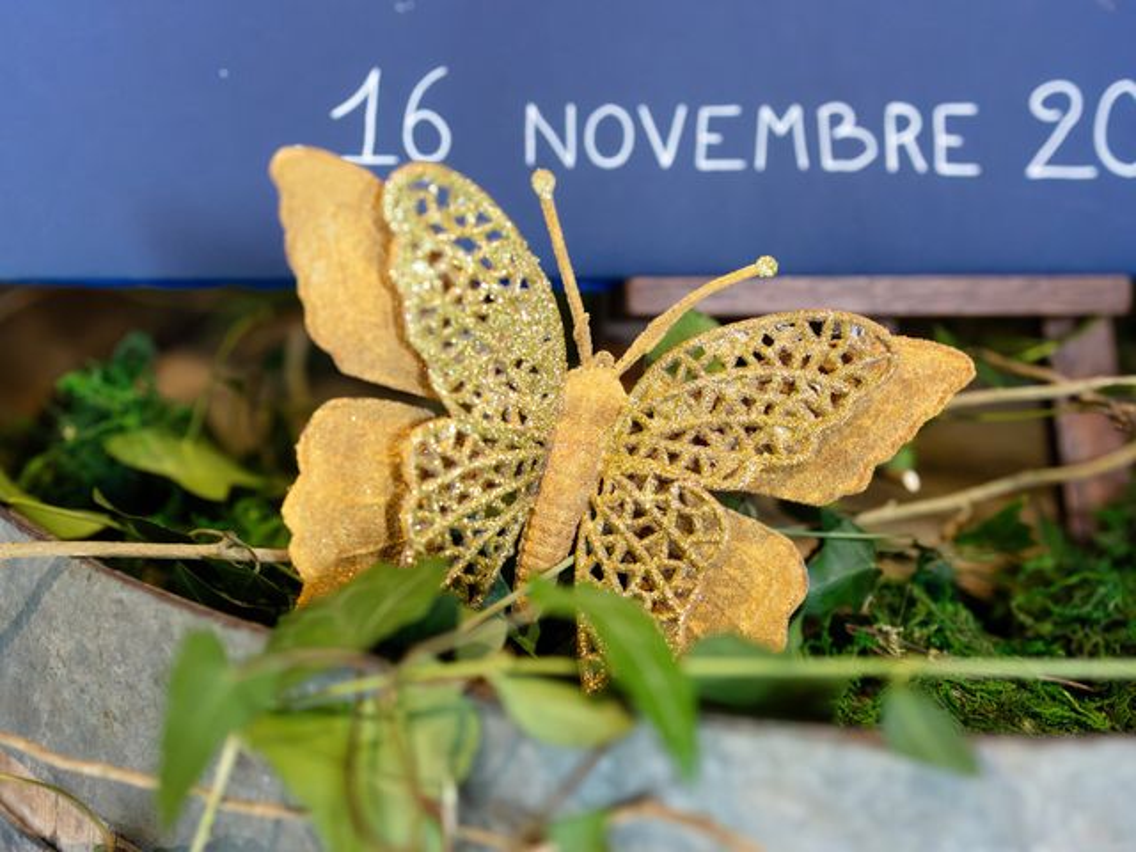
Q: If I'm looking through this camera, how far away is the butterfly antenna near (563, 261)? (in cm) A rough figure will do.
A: approximately 26cm
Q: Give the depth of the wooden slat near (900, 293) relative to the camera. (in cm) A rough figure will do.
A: approximately 34cm
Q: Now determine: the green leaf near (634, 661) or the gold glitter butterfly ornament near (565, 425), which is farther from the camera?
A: the gold glitter butterfly ornament
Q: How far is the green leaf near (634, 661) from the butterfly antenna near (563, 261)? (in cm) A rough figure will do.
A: approximately 7cm
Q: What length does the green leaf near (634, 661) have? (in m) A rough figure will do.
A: approximately 0.03m
